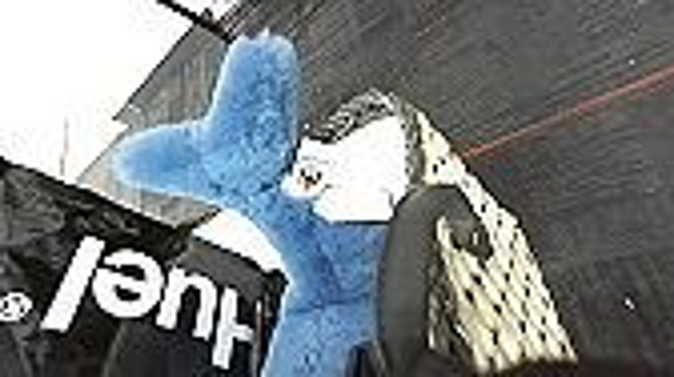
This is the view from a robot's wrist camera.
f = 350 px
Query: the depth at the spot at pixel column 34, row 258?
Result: Approximately 0.230 m.
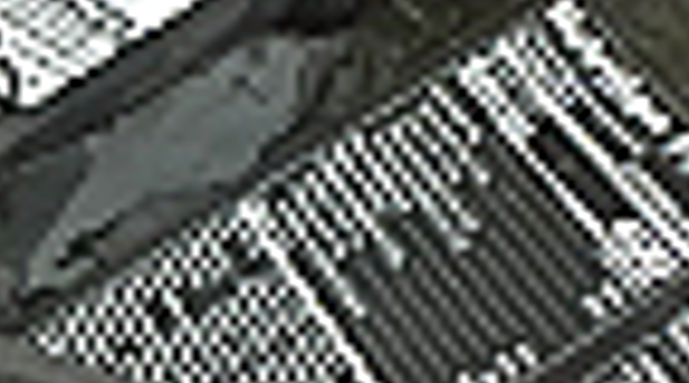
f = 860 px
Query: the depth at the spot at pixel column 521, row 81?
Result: Approximately 0.218 m.
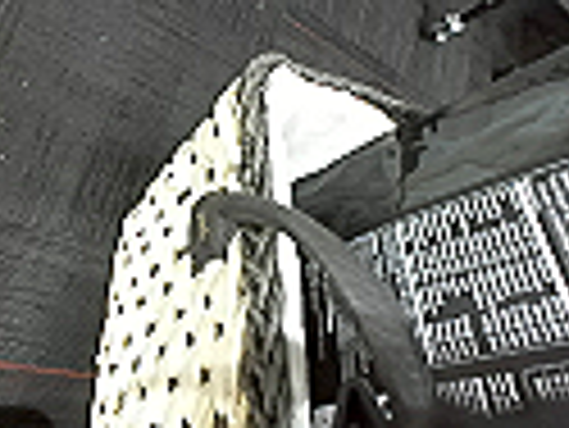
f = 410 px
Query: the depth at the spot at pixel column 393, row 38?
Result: Approximately 1.179 m.
